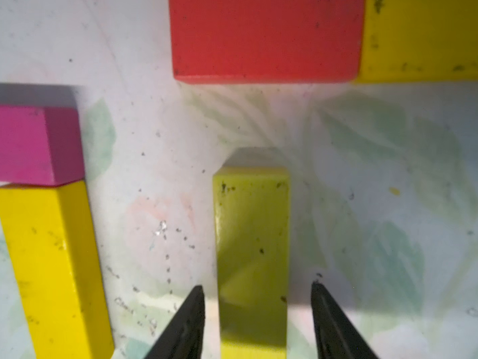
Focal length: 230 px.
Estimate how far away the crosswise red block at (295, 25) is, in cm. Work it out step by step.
Actual size: about 6.0 cm
Edge pixels: (171, 30), (363, 23)
Size in pixels = sqrt((363 - 171)^2 + (30 - 23)^2) = 192 px
Distance = focal length * actual size / size in pixels = 230 * 6.0 / 192 = 7.2 cm
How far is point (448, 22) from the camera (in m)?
0.066
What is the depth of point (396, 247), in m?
0.095
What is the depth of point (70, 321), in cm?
10.4
